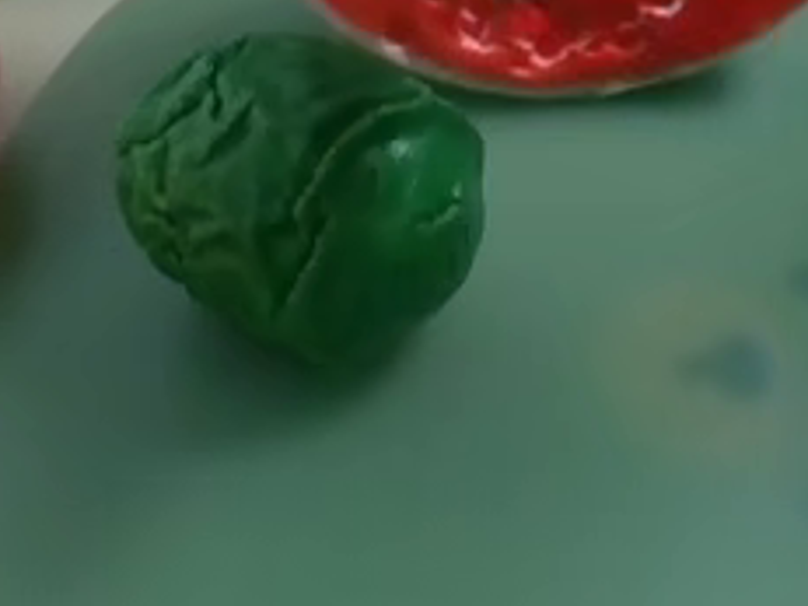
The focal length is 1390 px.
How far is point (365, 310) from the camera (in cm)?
22.9
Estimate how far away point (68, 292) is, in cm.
26.4
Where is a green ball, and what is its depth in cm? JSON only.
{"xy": [299, 180], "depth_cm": 21.9}
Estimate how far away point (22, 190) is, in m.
0.29
